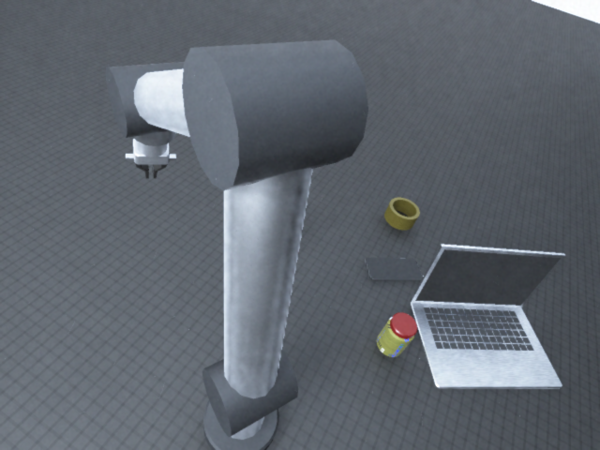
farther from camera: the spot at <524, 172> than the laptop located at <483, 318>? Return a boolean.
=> True
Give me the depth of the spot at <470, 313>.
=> 1.000m.
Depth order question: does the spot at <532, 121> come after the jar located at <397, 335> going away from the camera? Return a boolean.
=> True
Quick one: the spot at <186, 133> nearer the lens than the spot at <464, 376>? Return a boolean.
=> True
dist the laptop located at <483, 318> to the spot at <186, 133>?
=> 0.891m.
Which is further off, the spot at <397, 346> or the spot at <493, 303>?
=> The spot at <493, 303>.
